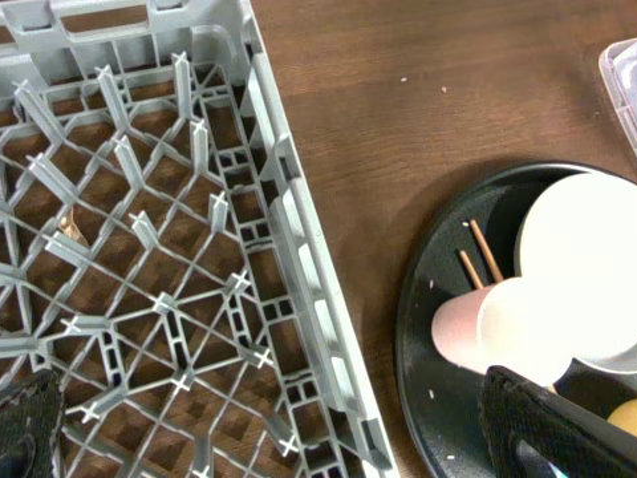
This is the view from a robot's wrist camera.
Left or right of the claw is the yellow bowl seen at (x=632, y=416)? Right.
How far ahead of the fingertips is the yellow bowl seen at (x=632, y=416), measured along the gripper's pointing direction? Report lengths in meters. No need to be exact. About 0.19 meters.
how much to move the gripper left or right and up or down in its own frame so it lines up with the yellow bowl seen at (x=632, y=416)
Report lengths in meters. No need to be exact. Right by 0.30 meters; down by 0.22 meters.
